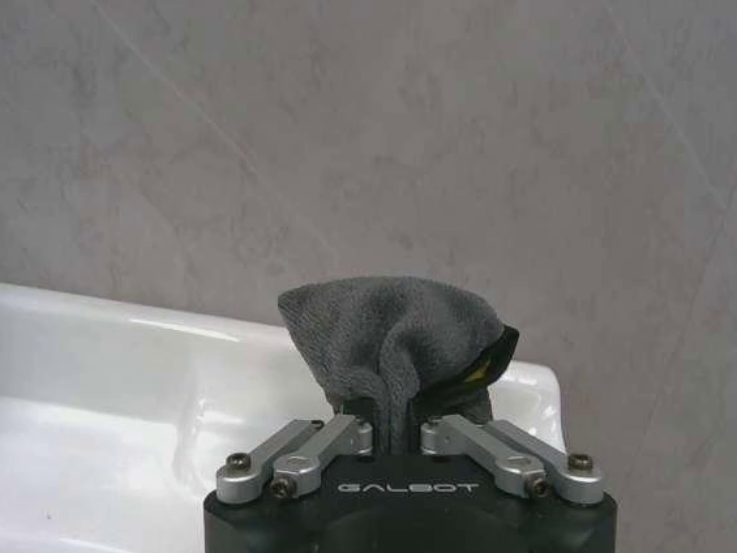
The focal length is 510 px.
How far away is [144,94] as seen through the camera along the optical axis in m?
0.290

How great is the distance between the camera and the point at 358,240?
0.316 m

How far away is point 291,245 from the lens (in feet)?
1.042

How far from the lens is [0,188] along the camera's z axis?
0.309 metres

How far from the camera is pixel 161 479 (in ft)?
0.931

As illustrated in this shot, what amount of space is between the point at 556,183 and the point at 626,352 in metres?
0.124

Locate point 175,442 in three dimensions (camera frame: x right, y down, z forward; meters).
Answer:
(-0.119, 0.102, 0.308)

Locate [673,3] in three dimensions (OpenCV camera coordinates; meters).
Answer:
(0.161, -0.144, 0.274)

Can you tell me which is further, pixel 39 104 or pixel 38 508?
pixel 39 104

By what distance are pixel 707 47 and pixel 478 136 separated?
5.11 inches

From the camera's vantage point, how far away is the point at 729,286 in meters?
0.321

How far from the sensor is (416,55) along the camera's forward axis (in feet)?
0.930

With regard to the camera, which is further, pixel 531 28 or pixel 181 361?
pixel 181 361

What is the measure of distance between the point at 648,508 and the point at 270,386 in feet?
0.952

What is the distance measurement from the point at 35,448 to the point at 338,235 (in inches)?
8.52

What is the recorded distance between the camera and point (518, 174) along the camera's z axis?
0.991 ft

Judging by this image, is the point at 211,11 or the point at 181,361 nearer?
the point at 211,11
